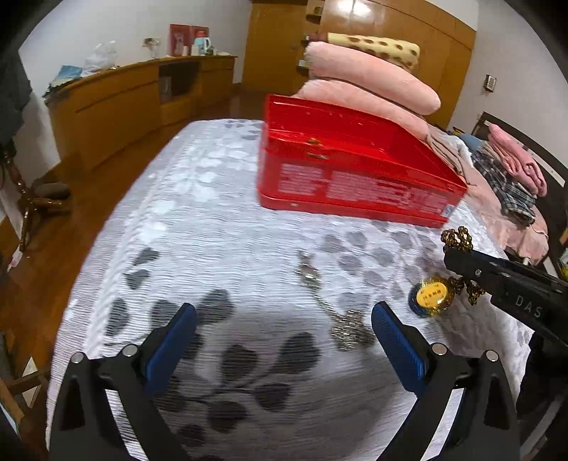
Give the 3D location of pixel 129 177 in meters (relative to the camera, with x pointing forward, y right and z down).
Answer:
(0.971, -0.882, -0.362)

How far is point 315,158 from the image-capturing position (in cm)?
16.3

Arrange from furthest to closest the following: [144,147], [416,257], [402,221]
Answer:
1. [144,147]
2. [402,221]
3. [416,257]

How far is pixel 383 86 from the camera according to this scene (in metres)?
0.685

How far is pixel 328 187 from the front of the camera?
18.5 cm

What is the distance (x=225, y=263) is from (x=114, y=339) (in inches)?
3.83

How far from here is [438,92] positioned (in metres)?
2.043

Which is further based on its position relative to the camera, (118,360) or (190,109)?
(190,109)

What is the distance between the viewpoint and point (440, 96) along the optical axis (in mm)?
2073

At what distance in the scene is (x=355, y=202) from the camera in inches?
7.80

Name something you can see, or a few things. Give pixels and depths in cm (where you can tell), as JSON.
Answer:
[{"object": "beads", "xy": [458, 239]}, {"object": "round yellow pendant", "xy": [431, 296], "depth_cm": 13.6}, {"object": "wooden sideboard", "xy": [121, 103], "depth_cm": 90.5}]

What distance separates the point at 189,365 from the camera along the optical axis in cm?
9.9

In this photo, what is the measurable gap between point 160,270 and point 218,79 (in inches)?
102.43

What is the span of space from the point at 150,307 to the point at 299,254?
0.377 ft

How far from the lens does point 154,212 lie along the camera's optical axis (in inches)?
6.81

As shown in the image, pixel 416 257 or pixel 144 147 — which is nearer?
pixel 416 257

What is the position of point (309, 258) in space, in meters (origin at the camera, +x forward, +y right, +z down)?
(0.167, 0.020, 0.013)

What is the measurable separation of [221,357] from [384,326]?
88 mm
